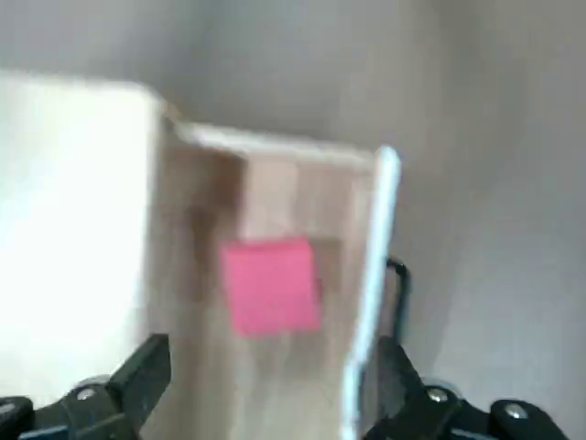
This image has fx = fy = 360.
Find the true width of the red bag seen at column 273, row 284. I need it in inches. 2.7 inches
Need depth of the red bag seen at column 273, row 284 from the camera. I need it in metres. 0.263 metres
